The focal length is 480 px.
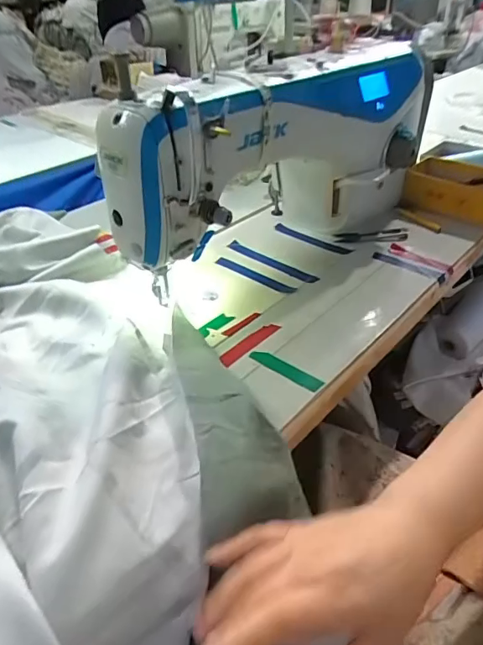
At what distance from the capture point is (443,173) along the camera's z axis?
71.8 cm

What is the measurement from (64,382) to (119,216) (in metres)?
0.166

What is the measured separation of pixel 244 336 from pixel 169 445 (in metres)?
0.153

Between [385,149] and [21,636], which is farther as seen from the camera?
[385,149]

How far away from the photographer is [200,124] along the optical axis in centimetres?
41.5

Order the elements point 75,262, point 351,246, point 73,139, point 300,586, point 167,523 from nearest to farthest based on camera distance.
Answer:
point 300,586 < point 167,523 < point 75,262 < point 351,246 < point 73,139

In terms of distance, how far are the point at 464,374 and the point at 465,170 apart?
0.321 m

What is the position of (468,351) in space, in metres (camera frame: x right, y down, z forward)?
(0.399, 0.051, 0.843)

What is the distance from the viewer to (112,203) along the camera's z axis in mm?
459

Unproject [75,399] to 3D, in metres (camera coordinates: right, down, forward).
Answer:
(-0.151, 0.070, 0.436)

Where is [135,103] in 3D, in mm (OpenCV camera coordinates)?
(-90, -185, 406)

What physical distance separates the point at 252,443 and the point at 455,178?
55.6 cm

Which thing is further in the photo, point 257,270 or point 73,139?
point 73,139

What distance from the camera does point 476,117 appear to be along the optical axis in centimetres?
110.2

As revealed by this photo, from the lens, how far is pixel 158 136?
40.8 cm

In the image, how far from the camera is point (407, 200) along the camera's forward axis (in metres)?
0.707

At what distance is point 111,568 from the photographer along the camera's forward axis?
0.309m

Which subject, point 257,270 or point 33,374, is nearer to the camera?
point 33,374

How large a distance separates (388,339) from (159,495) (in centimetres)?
29.0

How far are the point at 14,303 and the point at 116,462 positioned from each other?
26.7 cm

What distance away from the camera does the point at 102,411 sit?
1.304ft

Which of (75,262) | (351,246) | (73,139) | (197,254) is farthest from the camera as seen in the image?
(73,139)

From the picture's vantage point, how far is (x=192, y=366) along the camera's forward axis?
441 mm
